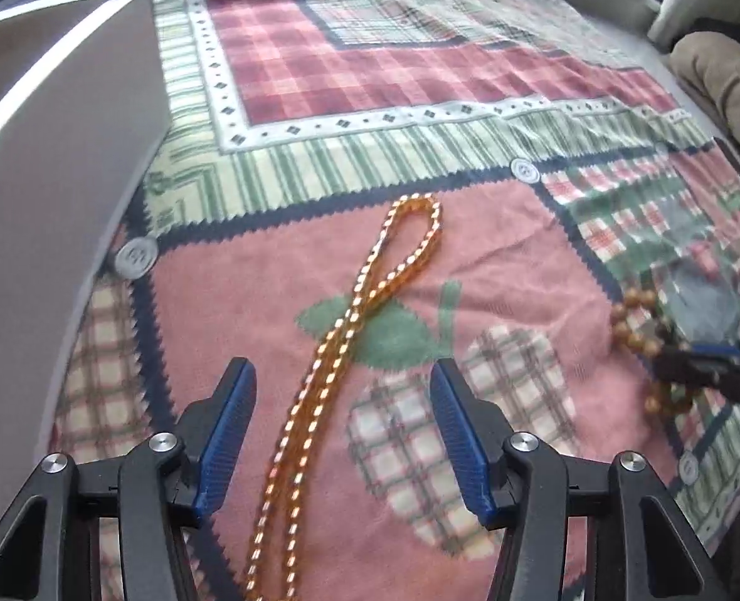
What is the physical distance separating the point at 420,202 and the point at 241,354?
0.13m

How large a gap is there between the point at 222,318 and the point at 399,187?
12.1 cm

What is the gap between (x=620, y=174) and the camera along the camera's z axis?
27.4 centimetres

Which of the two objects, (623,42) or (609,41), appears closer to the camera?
(609,41)

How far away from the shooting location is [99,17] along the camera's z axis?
0.330 feet

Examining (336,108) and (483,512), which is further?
(336,108)

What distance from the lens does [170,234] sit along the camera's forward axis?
17.3 centimetres

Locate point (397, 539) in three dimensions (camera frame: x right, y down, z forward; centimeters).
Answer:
(1.3, 9.7, 13.5)

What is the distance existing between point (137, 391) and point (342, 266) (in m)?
0.11

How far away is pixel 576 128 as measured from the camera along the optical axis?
11.11 inches

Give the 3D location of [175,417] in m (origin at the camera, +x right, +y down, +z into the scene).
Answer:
(-0.077, 0.049, 0.138)

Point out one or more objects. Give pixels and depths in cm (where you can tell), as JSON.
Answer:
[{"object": "quilt", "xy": [469, 72], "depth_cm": 29.2}, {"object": "necklace", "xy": [343, 354]}]

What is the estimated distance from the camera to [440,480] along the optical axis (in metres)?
0.15

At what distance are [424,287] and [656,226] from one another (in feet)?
0.76

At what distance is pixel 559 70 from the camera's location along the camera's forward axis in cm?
32.8

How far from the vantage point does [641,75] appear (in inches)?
16.18

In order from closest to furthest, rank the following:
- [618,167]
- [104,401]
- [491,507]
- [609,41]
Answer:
[491,507], [104,401], [618,167], [609,41]

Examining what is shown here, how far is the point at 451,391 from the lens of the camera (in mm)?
103
